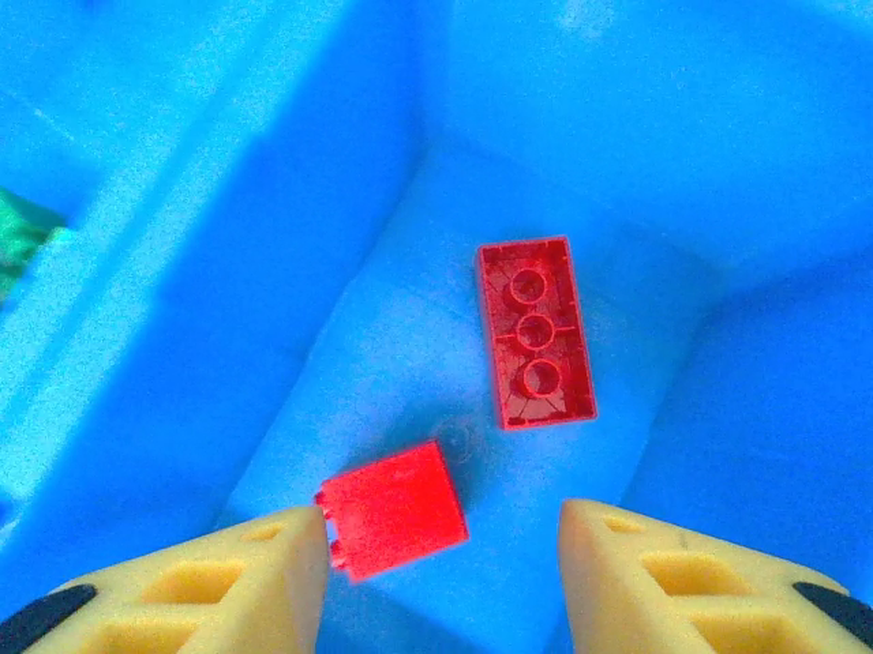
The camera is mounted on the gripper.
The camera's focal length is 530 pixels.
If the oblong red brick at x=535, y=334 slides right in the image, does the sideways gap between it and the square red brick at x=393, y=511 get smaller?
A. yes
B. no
B. no
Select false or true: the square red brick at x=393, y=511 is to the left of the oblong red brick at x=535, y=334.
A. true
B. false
A. true
